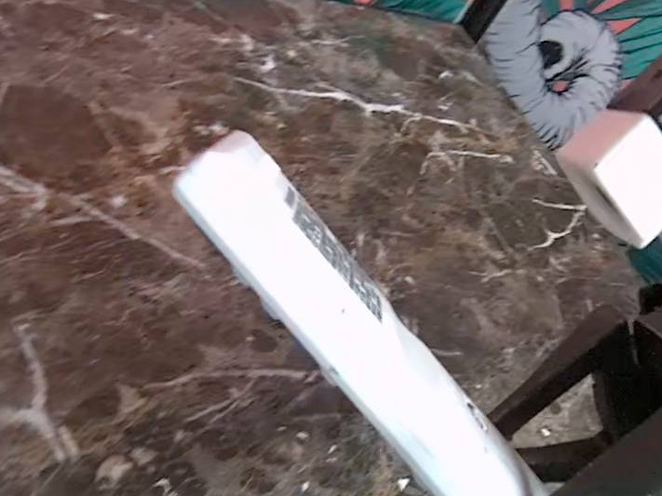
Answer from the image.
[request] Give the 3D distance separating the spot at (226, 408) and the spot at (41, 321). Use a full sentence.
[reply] Measured point to point, the spot at (226, 408) and the spot at (41, 321) are 10 centimeters apart.
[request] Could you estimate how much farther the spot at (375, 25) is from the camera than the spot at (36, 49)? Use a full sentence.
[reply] Along the optical axis, the spot at (375, 25) lies beyond the spot at (36, 49) by 26 centimeters.
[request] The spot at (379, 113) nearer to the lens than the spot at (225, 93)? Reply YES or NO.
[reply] NO
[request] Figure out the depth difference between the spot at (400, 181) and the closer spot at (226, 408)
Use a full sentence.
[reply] The distance from the camera to the spot at (400, 181) exceeds that to the spot at (226, 408) by 21 centimeters.
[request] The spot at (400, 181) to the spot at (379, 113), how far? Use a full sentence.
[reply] The segment joining the spot at (400, 181) and the spot at (379, 113) has a length of 8 centimeters.
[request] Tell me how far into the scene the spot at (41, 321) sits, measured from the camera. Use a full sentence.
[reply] Seen from the camera, the spot at (41, 321) lies at a depth of 35 centimeters.
